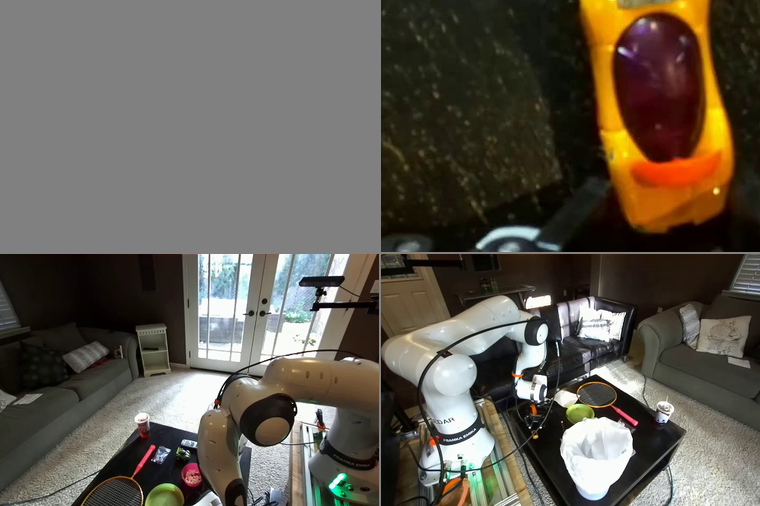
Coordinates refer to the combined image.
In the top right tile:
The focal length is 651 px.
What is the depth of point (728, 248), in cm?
15.5
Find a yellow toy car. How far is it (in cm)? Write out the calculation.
Pixel: (657, 75)
Edges: (594, 79), (711, 64)
Size in pixels = sqrt((711 - 594)^2 + (79 - 64)^2) = 118 px
True size ≈ 2.6 cm
Depth = focal length * true size / size in pixels = 651 * 2.6 / 118 = 14.3 cm
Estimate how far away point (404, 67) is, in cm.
16.2
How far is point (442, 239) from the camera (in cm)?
16.2
